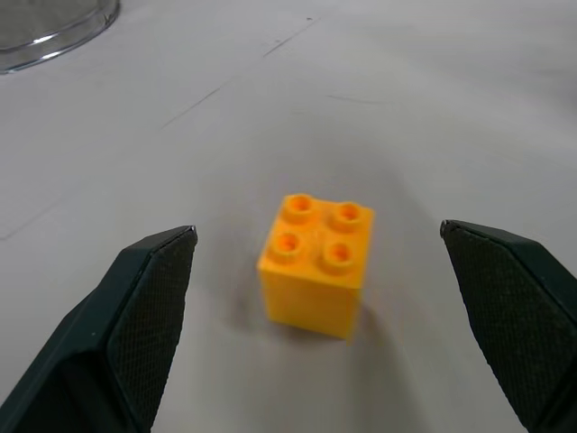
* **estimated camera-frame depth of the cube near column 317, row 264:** 107 mm
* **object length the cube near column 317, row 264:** 46 mm
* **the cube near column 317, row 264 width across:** 32 mm
